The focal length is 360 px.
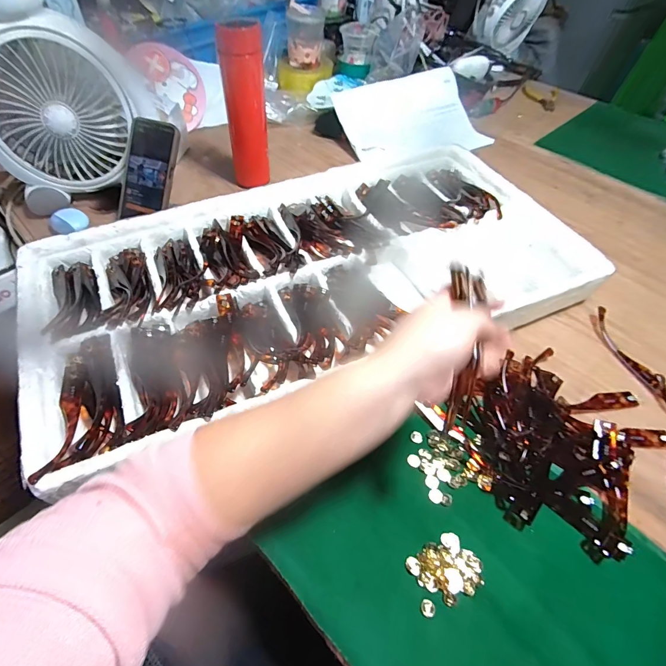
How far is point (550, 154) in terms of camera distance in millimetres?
835

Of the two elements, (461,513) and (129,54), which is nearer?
(461,513)

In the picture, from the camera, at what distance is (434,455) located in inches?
15.52

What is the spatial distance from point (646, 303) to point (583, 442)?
291mm

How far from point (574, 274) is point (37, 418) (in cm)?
64.2

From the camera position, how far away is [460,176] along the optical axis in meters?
0.662

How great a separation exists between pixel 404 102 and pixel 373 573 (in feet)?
2.919

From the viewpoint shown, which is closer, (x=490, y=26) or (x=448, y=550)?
(x=448, y=550)

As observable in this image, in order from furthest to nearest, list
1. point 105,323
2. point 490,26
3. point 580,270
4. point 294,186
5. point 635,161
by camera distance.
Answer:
point 490,26
point 635,161
point 294,186
point 580,270
point 105,323

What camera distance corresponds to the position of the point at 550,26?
198.5 cm

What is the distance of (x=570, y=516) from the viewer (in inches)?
14.55

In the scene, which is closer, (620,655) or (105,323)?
(620,655)

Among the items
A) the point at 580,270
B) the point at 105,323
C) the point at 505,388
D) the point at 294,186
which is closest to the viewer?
the point at 105,323

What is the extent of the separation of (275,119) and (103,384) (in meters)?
0.694

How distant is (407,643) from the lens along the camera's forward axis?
0.950ft

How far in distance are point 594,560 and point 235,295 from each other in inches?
18.43

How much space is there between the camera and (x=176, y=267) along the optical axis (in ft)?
1.633

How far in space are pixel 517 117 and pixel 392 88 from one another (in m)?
0.300

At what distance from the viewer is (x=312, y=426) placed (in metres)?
0.231

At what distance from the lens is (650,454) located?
0.422m

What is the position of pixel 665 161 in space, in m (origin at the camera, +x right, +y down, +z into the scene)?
(0.645, -0.329, 0.823)

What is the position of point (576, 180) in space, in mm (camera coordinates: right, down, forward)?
(467, -290, 793)

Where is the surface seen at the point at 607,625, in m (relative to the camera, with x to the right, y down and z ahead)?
(0.236, 0.256, 0.316)
